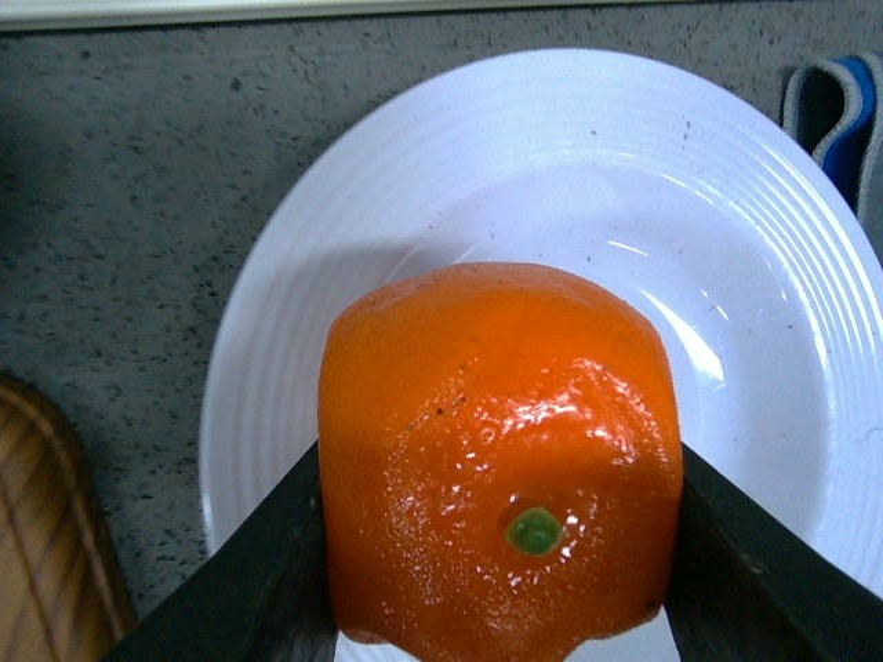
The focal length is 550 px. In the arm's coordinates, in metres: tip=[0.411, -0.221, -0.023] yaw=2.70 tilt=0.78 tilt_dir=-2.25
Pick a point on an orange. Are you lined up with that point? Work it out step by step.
Orange: pixel (501, 440)
Where the gripper would land if lowered straight down: (496, 439)
Gap right in the image: about -0.009 m
Gap up in the image: about -0.001 m
Image right, in the arm's axes = (cos(yaw), sin(yaw)) = (cos(2.70), sin(2.70)) = (-0.904, 0.427)
Image up, in the arm's axes = (-sin(yaw), cos(yaw)) = (-0.427, -0.904)
Move = gap right * image right + gap up * image up = -0.009 * (-0.904, 0.427) + (-0.001) * (-0.427, -0.904) = (0.009, -0.003) m
New position = tip + move = (0.411, -0.221) + (0.009, -0.003) = (0.420, -0.224) m
Length of the move = sqrt(0.009^2 + (-0.003)^2) = 0.009 m
Lined up (within 0.02 m)? 0.009 < 0.02, so yes
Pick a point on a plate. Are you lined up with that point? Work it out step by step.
Plate: pixel (604, 166)
Where the gripper would land if lowered straight down: (496, 439)
Gap right in the image: about 0.049 m
Gap up in the image: about 0.086 m
Image right, in the arm's axes = (cos(yaw), sin(yaw)) = (cos(2.70), sin(2.70)) = (-0.904, 0.427)
Image up, in the arm's axes = (-sin(yaw), cos(yaw)) = (-0.427, -0.904)
Move = gap right * image right + gap up * image up = 0.049 * (-0.904, 0.427) + 0.086 * (-0.427, -0.904) = (-0.081, -0.057) m
New position = tip + move = (0.411, -0.221) + (-0.081, -0.057) = (0.330, -0.278) m
Length of the move = sqrt((-0.081)^2 + (-0.057)^2) = 0.099 m
Lined up (within 0.02 m)? 0.099 >= 0.02, so no
